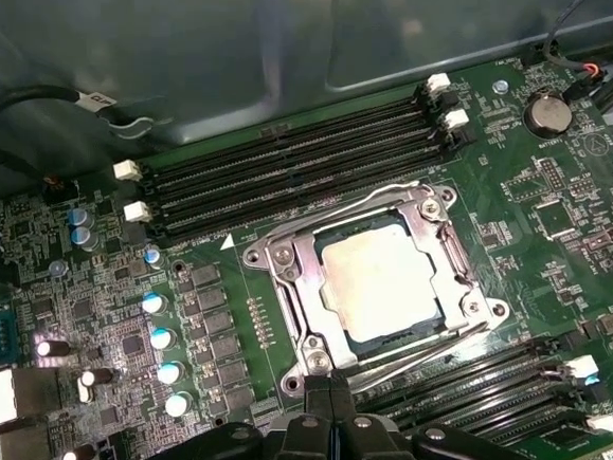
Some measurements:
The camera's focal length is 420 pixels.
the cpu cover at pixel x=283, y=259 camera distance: 180 millimetres
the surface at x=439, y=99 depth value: 195 millimetres
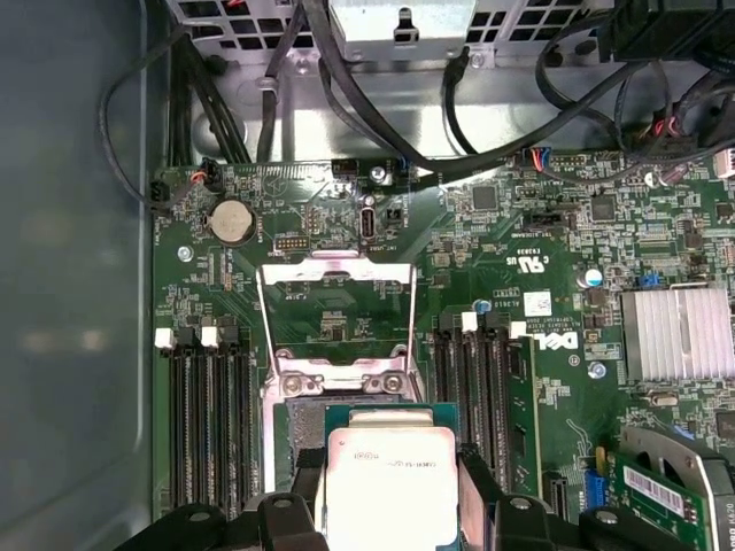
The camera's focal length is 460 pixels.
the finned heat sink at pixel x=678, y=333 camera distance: 208 millimetres
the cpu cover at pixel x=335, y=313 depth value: 218 millimetres
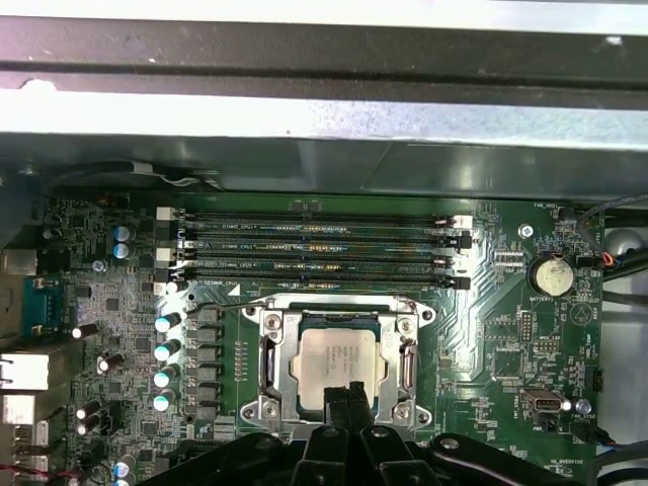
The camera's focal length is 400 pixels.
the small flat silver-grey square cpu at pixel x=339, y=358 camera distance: 207 millimetres
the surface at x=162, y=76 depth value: 65 millimetres
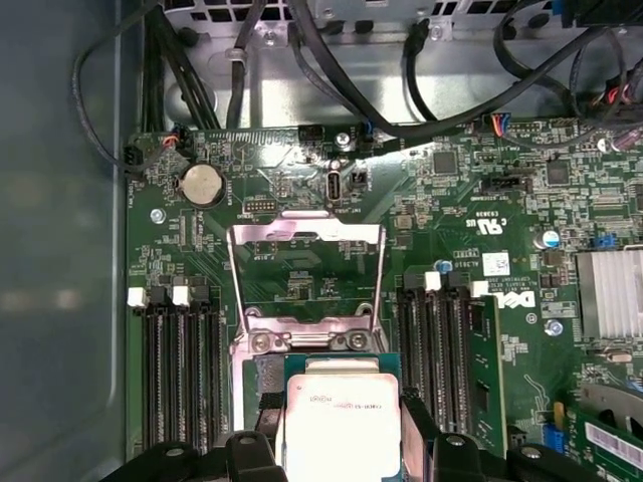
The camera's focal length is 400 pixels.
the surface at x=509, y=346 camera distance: 196 millimetres
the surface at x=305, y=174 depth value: 203 millimetres
